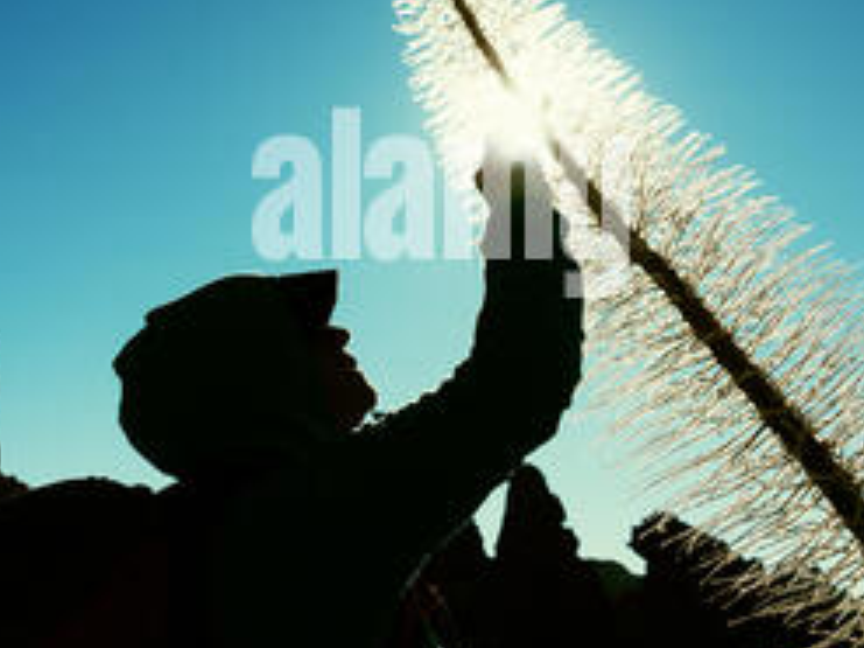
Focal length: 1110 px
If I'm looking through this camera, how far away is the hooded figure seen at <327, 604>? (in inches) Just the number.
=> 44.6
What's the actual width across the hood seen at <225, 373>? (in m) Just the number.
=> 0.237
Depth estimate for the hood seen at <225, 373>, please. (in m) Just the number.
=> 1.369
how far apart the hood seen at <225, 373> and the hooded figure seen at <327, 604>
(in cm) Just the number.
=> 34.8
